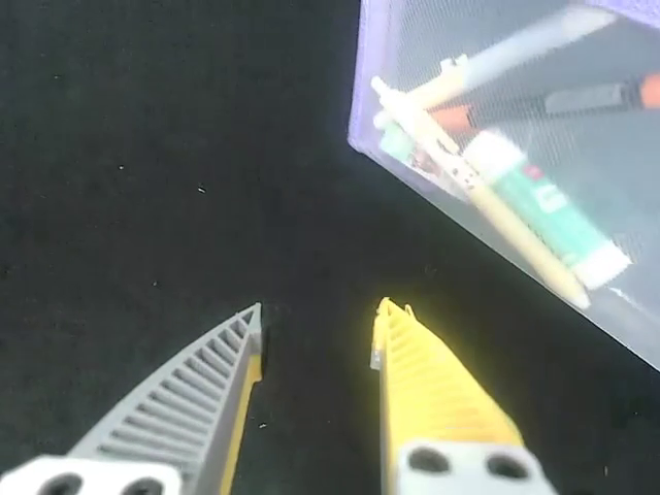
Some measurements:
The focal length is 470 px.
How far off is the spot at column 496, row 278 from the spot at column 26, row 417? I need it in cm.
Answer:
about 28.4 cm
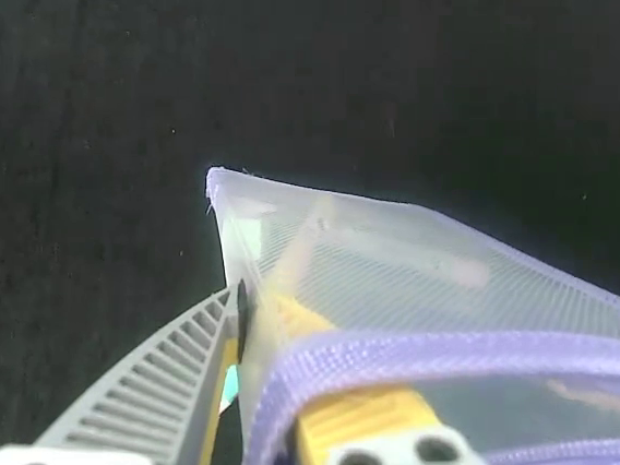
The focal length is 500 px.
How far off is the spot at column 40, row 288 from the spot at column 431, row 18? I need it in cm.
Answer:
about 27.4 cm
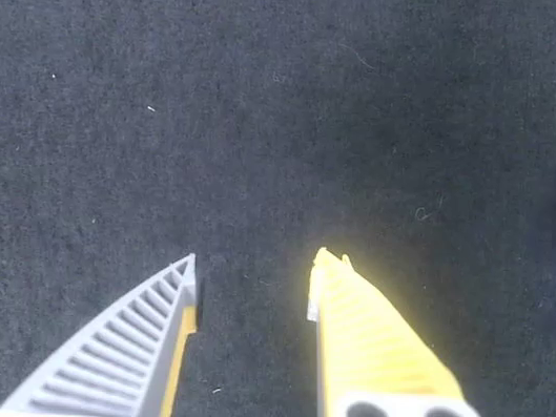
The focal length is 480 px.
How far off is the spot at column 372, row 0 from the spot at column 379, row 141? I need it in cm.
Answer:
about 6.7 cm
